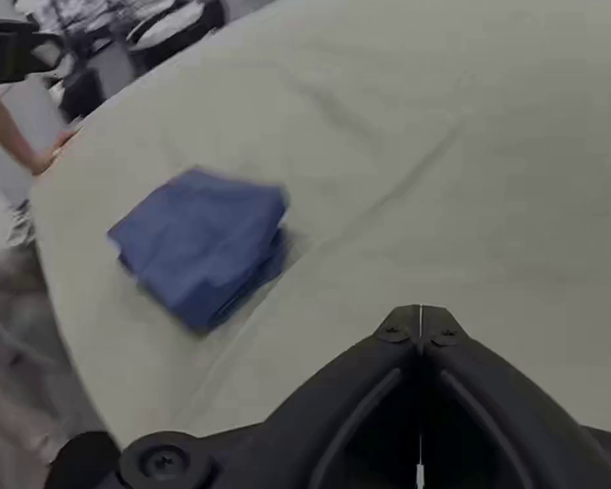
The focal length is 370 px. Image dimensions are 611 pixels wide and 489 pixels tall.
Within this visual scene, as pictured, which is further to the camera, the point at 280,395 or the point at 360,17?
the point at 360,17

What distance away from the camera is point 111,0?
101.19 inches

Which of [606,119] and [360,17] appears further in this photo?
[360,17]

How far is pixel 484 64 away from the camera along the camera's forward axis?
55.3 cm

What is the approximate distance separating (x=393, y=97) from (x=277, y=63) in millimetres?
339

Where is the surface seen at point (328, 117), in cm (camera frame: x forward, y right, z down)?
(57.2, 3.1, -20.1)

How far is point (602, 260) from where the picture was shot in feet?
0.966

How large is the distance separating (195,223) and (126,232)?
105mm

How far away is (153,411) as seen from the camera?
1.181 feet

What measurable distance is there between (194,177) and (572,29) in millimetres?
809

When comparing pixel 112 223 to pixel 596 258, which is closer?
pixel 596 258

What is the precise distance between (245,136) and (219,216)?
24.7 centimetres

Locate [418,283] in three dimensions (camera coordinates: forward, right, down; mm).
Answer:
(358, 109, 41)

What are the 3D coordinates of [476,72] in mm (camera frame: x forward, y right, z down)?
(541, 288, -295)

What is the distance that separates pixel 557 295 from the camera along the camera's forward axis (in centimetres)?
29.7

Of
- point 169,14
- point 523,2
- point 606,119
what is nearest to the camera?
point 606,119

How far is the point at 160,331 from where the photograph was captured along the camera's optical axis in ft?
1.370

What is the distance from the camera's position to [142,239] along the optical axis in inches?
16.65

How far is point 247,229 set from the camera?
39.3 cm

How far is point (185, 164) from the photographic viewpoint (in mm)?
608

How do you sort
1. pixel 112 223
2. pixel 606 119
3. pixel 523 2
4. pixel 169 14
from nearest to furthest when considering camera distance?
pixel 606 119 → pixel 112 223 → pixel 523 2 → pixel 169 14

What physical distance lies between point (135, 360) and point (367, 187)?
35.0 cm

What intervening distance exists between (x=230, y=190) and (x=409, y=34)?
0.570m
